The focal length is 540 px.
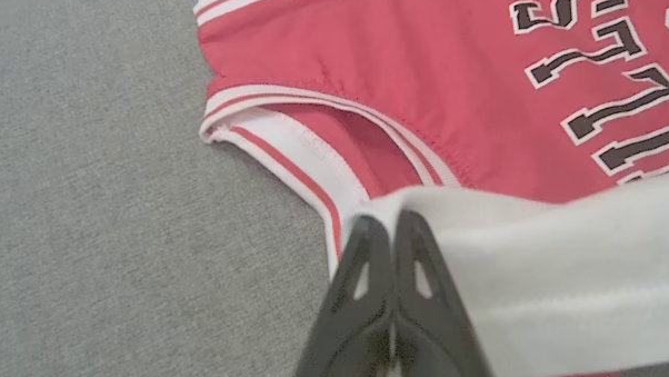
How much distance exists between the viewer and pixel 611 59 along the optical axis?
0.751 ft

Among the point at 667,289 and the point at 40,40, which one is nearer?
the point at 667,289

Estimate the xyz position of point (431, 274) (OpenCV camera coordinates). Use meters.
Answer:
(0.016, 0.014, 0.087)

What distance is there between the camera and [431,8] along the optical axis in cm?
25.6

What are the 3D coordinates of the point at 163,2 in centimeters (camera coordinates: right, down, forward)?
(-9.1, -10.1, 30.2)

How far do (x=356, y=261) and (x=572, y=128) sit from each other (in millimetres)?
156

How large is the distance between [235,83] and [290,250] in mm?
80

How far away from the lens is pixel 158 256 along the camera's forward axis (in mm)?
207

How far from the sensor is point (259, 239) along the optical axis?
0.674 ft

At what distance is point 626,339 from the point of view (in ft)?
0.38

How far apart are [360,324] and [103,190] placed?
0.18 m

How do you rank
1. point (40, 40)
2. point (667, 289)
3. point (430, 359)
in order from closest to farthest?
1. point (430, 359)
2. point (667, 289)
3. point (40, 40)

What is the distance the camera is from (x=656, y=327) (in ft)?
0.37

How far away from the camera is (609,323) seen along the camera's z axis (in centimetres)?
11.4

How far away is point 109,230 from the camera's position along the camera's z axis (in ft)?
0.71

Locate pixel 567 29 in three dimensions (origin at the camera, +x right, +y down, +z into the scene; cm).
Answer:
(10.8, -7.4, 24.2)

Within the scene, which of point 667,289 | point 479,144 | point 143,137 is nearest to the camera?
point 667,289

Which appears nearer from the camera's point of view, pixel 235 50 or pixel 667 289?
pixel 667 289

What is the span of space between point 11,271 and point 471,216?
18.0 cm

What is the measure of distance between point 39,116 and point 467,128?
19.2 cm

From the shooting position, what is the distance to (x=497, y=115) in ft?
0.71

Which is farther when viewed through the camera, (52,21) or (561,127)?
(52,21)

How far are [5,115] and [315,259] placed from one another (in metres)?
0.17
